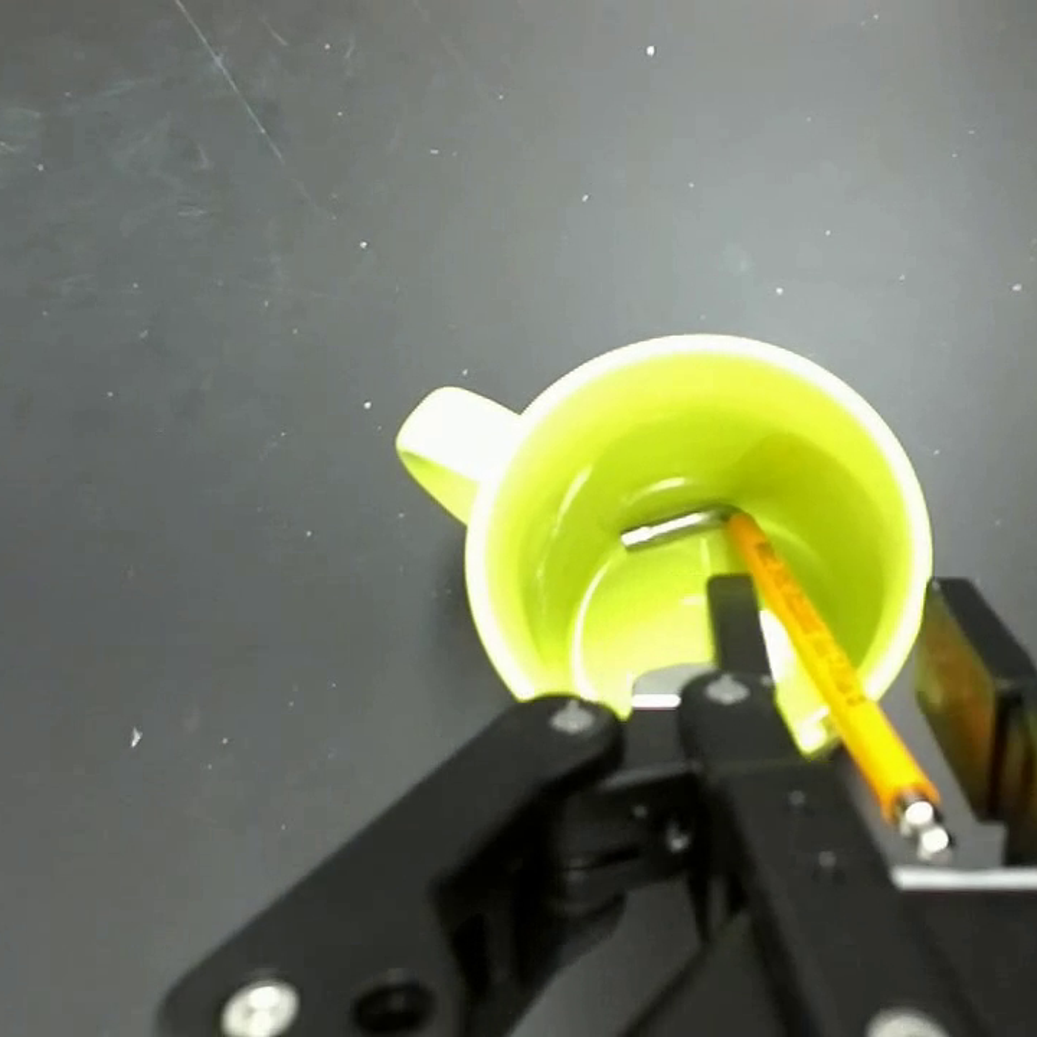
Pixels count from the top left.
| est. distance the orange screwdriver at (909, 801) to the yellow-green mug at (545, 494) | 107 mm. |
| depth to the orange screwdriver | 144 mm. |
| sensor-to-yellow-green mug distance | 222 mm. |
